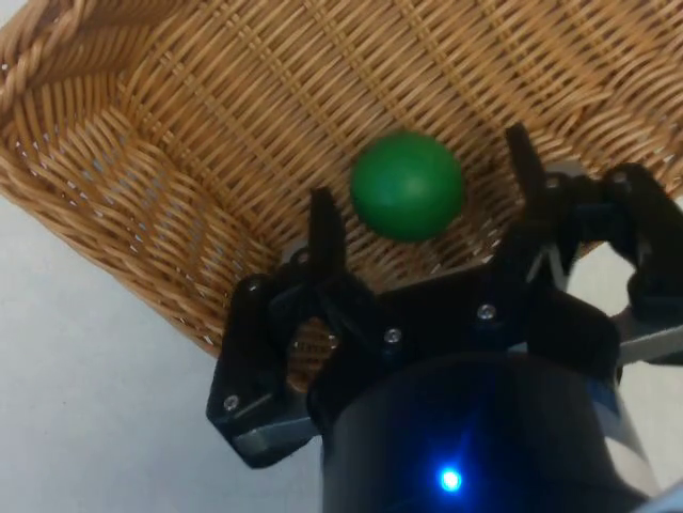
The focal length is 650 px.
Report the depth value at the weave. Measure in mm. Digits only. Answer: 265
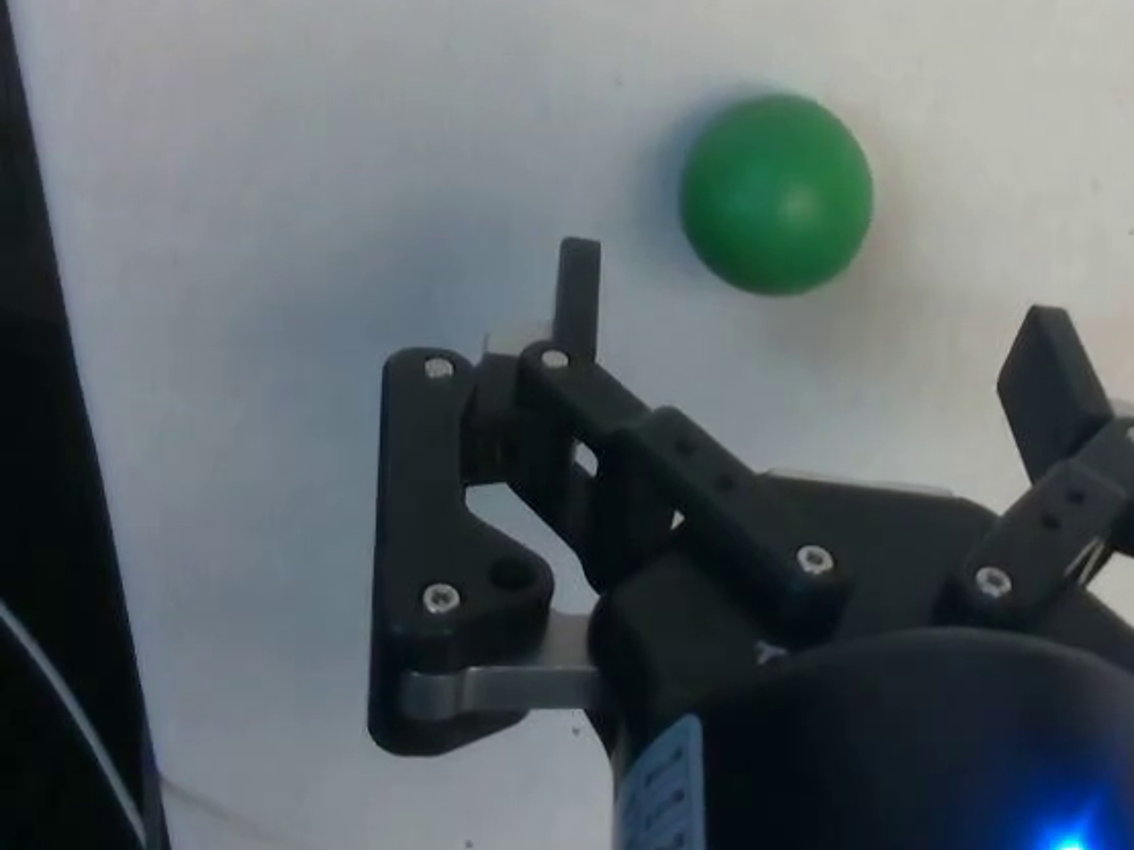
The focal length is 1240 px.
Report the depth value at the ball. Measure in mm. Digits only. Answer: 261
